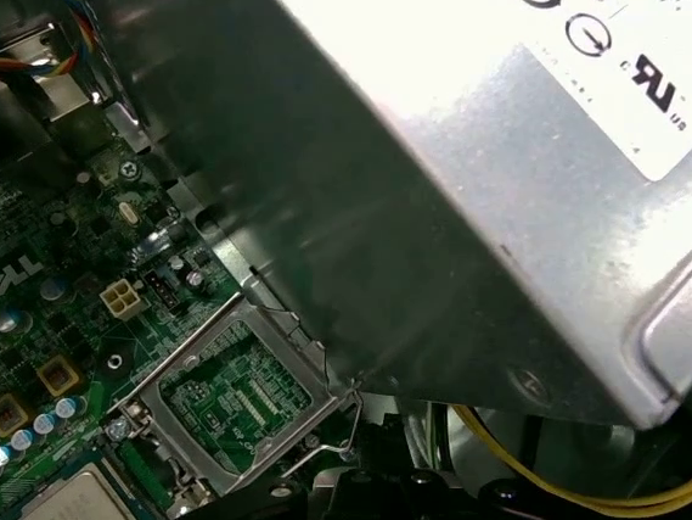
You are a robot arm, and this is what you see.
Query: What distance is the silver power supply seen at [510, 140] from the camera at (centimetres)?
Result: 4.8 cm
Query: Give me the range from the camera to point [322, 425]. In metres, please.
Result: 0.174 m
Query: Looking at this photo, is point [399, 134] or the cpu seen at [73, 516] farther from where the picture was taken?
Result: the cpu seen at [73, 516]
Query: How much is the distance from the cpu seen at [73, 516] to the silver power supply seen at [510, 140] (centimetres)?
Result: 16.9 cm
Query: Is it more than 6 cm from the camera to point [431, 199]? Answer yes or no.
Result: no
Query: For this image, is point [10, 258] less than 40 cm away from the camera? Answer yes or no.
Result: yes
